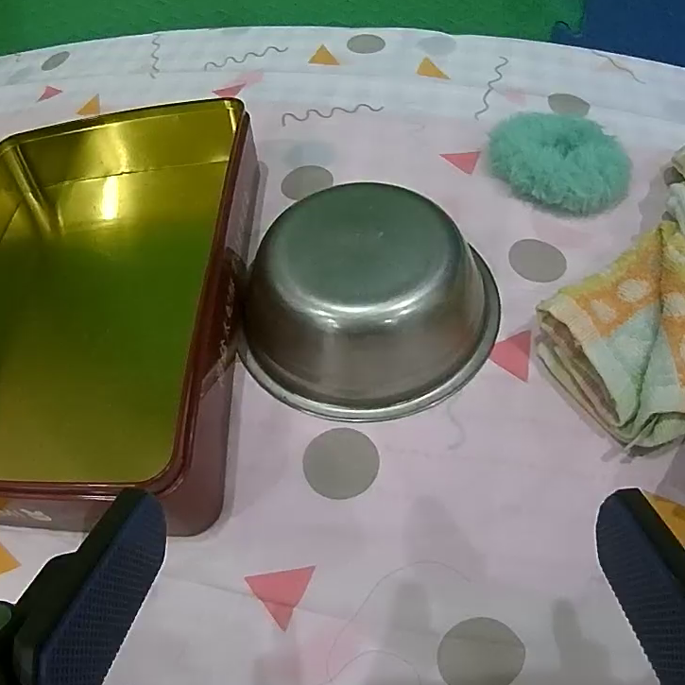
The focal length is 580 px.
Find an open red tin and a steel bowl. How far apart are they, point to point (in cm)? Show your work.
Open red tin: at (64, 307), depth ≈ 28.4 cm
Steel bowl: at (371, 298), depth ≈ 23.5 cm
Gap in the image plane ≈ 16.8 cm
Depth gap = 28.4 − 23.5 = 4.9 cm
Straight-line distance = √(gap in the image plane² + depth gap²) = √(16.8² + 4.9²) = 17.5 cm
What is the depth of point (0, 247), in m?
0.313
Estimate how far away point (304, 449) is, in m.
0.239
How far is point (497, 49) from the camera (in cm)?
42.9
